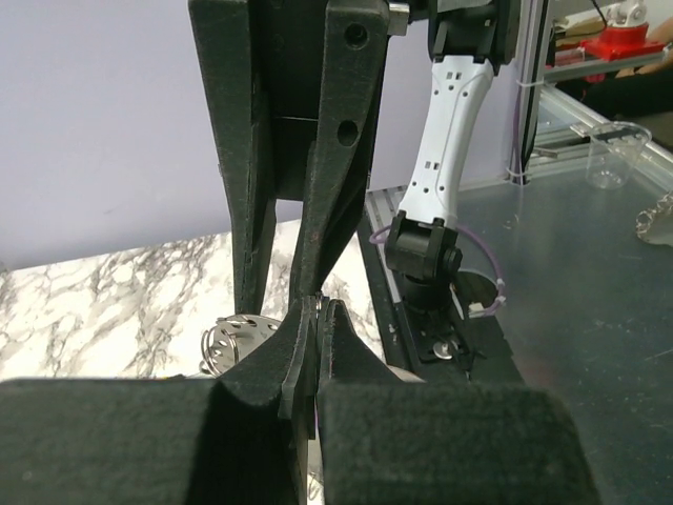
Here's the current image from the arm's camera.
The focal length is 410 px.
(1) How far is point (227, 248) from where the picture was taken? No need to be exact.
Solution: 76 centimetres
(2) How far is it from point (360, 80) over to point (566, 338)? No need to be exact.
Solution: 49 centimetres
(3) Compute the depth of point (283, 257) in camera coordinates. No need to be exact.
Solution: 72 centimetres
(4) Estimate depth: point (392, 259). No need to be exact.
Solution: 51 centimetres
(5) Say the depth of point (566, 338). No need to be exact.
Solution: 52 centimetres
